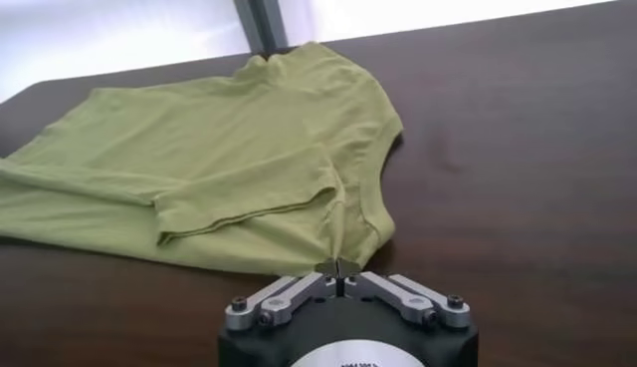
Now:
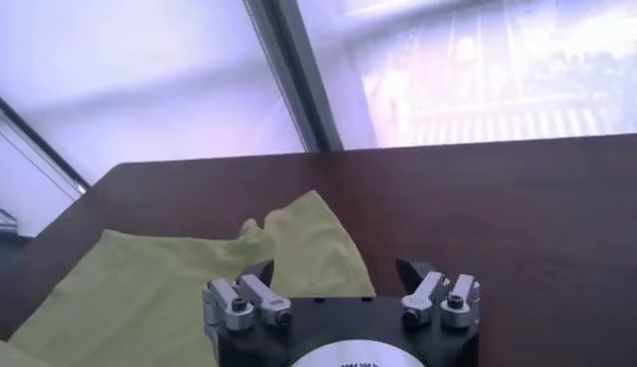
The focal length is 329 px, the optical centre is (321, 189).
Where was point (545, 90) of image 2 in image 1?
out of view
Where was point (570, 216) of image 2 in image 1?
[496, 58]
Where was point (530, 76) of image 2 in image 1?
out of view
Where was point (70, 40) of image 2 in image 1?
out of view
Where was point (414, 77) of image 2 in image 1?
out of view
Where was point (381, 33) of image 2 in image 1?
out of view
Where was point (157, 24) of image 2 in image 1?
out of view
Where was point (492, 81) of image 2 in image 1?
out of view
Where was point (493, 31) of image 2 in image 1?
out of view
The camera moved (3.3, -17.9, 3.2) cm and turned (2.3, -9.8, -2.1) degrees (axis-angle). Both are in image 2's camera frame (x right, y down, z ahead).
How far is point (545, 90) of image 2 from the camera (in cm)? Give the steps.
In image 1: out of view, so can't triangulate
Depth ≈ 58.9 cm
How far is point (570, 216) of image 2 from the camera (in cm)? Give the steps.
In image 1: (496, 58)
Lens distortion: small
Corrected for the turn = (496, 58) rotated by (-2.3, 9.8, 2.1) degrees = (578, 67)
Parallax in y = 67 - 216 = -149 px
Pixels from centre = 67 - 189 = -122 px
Depth = (focal length × move down - pixels from centre × move ahead) / parallax = (329 × (-17.9) - (-122) × 3.2) / (-149) = (-5889.1 - (-390.4)) / (-149) = -5498.7 / (-149) = 36.9 cm
